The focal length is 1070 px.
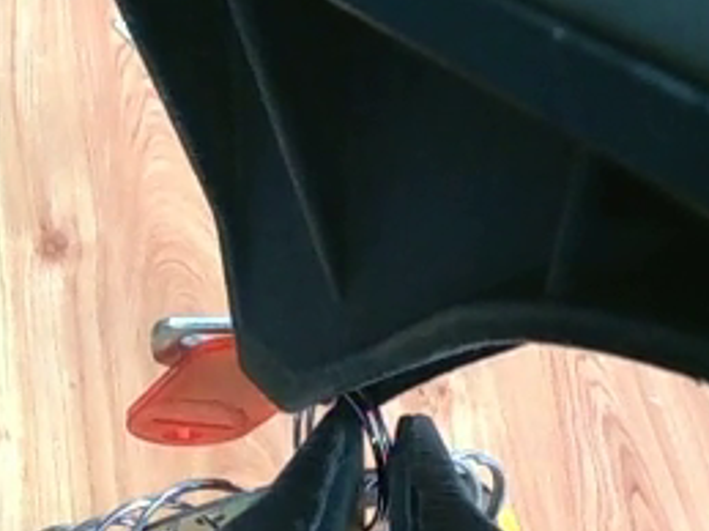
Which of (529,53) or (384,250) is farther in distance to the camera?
(384,250)

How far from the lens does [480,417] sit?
1.580ft

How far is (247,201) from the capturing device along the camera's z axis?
0.128 metres

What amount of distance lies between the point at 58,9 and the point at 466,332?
0.442m

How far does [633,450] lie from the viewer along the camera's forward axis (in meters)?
0.514

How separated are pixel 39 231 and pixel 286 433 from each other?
126 mm

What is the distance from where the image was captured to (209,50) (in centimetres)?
11.3

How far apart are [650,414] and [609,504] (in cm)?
6.5

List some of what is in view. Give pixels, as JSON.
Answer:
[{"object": "red-headed key", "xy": [201, 398]}]

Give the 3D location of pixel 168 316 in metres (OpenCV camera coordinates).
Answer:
(-0.074, 0.021, 0.436)

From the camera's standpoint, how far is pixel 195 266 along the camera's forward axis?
1.492 ft

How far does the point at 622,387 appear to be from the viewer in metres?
0.534

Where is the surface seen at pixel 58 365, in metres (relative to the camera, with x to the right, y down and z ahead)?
(-0.110, 0.038, 0.404)

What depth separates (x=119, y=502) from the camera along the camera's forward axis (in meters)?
0.386

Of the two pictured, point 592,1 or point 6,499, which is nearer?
point 592,1

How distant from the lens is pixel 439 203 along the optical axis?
9.8 centimetres

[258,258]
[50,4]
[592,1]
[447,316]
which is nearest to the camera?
[592,1]
